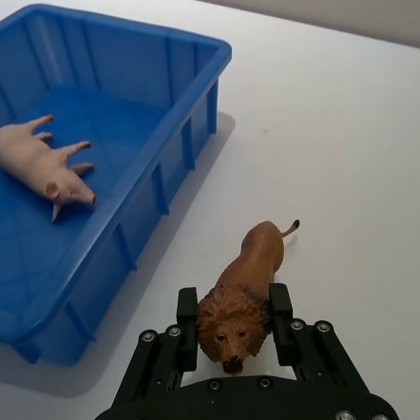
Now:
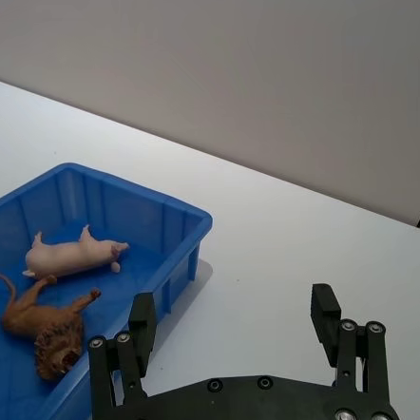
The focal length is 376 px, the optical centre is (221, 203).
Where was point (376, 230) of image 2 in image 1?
[419, 65]
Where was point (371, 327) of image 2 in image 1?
on the gripper
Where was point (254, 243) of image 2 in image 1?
[278, 90]
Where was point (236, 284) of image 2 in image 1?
[264, 134]
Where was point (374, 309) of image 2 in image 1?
out of view
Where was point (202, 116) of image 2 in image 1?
out of view
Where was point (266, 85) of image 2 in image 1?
out of view
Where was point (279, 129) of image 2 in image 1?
out of view
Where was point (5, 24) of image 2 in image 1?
out of view
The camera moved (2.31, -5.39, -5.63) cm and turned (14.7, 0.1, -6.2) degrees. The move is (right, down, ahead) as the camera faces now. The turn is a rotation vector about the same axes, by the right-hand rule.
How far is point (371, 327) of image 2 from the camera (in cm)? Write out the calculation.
Same point in image 1: it moves with the camera, so can't triangulate
Depth by eye ≈ 14.6 cm
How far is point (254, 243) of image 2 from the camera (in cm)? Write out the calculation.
Same point in image 1: (278, 90)
Lens distortion: small
Corrected for the turn = (278, 90) rotated by (-14.7, -0.1, 6.2) degrees = (281, 196)
Disparity in y = 196 - 243 = -47 px
Pixels from centre = 196 - 203 = -7 px
Depth = (focal length × move down - pixels from centre × move ahead) / disparity = (376 × (-5.39) - (-7) × (-5.63)) / (-47) = (-2026.64 - 39.41) / (-47) = -2066.05 / (-47) = 44.0 cm
